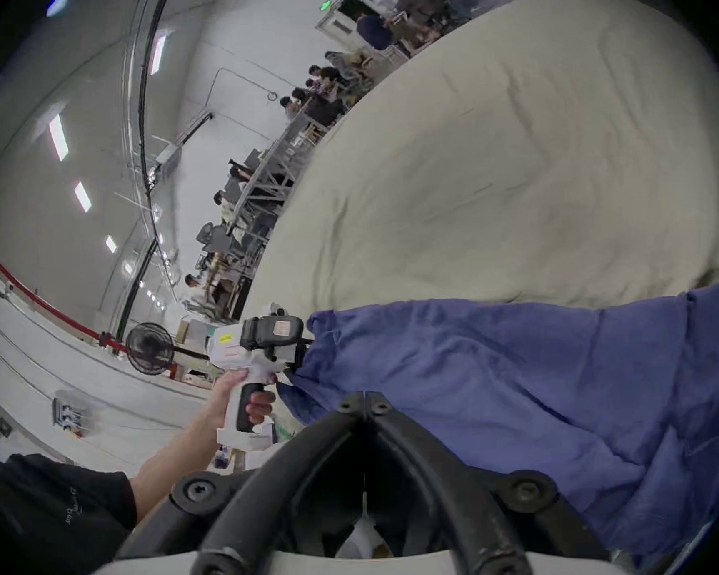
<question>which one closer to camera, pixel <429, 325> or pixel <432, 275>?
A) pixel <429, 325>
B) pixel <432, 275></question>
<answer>A) pixel <429, 325></answer>
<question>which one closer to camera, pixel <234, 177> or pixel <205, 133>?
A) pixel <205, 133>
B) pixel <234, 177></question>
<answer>B) pixel <234, 177></answer>
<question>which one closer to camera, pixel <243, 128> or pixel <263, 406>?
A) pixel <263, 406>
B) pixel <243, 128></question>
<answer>A) pixel <263, 406></answer>
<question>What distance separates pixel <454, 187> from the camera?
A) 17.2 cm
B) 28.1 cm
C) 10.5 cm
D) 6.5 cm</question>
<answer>B) 28.1 cm</answer>
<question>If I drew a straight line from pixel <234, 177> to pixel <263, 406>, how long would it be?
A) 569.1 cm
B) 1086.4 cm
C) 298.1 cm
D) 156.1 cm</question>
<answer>C) 298.1 cm</answer>
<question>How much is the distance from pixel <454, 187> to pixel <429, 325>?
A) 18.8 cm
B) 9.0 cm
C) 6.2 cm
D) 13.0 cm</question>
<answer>A) 18.8 cm</answer>
